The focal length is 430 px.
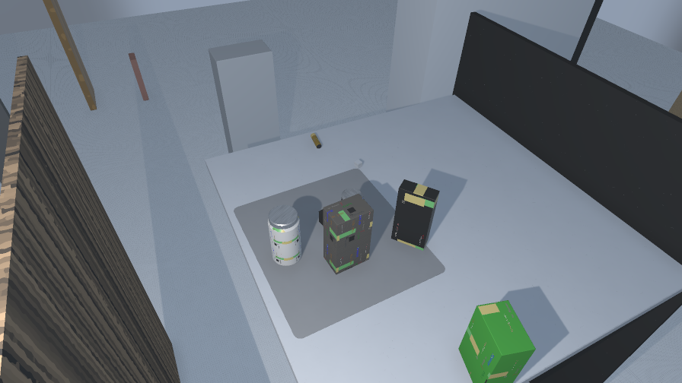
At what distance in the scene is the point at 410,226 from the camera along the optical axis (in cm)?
104.0

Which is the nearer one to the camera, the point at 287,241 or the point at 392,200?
the point at 287,241

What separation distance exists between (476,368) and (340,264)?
1.182 ft

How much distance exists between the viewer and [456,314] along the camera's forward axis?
943 millimetres

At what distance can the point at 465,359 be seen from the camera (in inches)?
33.63

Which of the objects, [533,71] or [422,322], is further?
[533,71]

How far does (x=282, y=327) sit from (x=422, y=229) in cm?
39.7

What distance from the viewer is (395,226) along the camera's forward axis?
106.5 centimetres

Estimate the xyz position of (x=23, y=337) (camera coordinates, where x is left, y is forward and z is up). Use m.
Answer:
(0.379, 0.509, -0.174)

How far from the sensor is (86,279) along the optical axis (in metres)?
0.85

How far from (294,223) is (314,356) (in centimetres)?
28.0

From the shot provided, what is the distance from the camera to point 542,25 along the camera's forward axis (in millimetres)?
1774

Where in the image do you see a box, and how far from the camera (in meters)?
[414,213], 1.009 meters

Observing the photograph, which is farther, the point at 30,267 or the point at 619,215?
the point at 619,215

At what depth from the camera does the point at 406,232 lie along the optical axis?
3.486ft

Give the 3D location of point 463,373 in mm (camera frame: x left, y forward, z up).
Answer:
(-244, 846, -362)

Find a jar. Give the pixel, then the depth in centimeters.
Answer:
(285,235), 95.0 centimeters

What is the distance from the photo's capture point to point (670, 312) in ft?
3.68

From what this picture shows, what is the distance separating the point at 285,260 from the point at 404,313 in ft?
0.98
